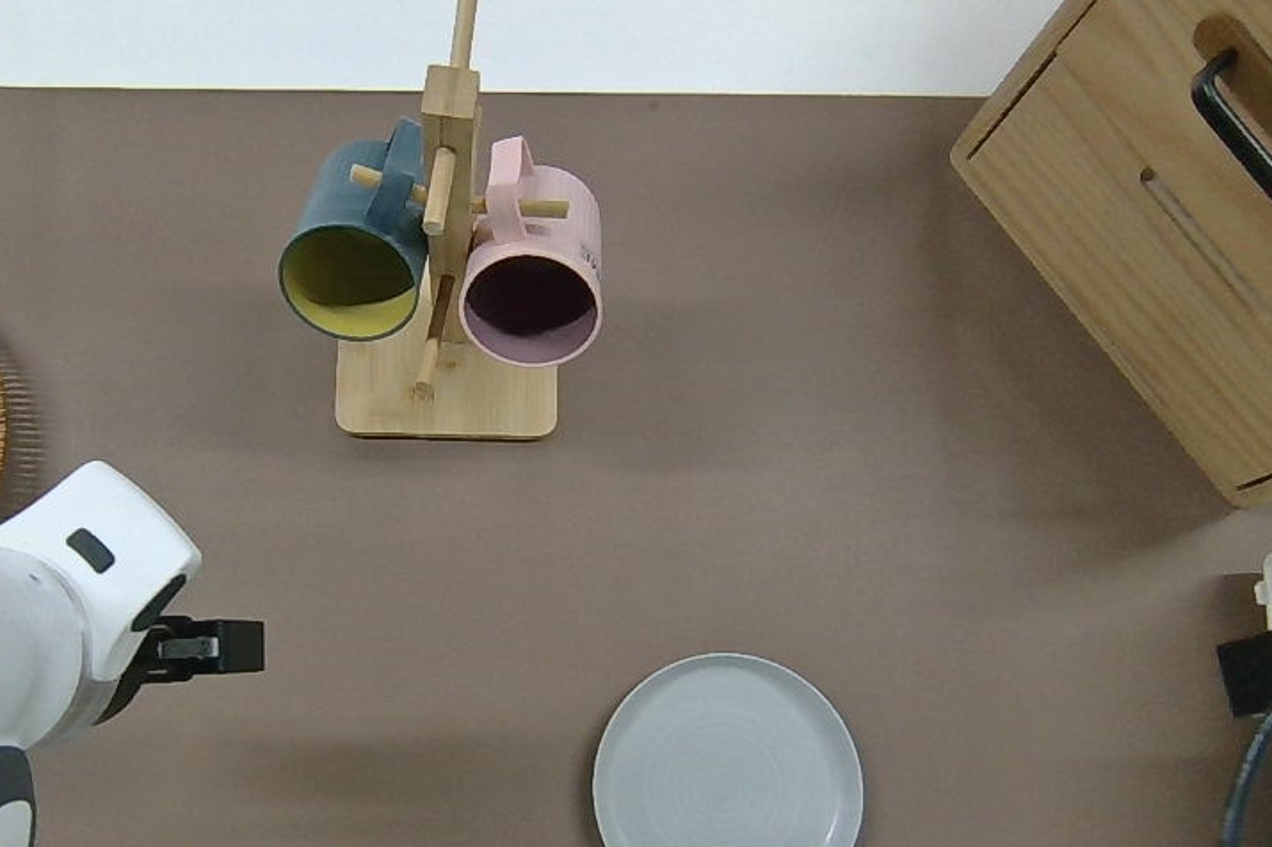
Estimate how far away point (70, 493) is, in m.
0.519
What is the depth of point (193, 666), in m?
0.642
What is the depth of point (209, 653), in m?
0.606
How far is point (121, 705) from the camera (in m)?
0.578
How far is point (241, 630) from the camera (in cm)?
62.5
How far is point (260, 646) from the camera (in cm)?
65.4
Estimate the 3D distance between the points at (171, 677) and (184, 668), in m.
0.009
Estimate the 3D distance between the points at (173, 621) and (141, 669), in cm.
6.2
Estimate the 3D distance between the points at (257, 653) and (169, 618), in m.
0.049
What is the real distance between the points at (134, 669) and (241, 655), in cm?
6.7
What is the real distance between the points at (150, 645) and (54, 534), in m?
0.092
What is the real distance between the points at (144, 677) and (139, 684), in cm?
0.5
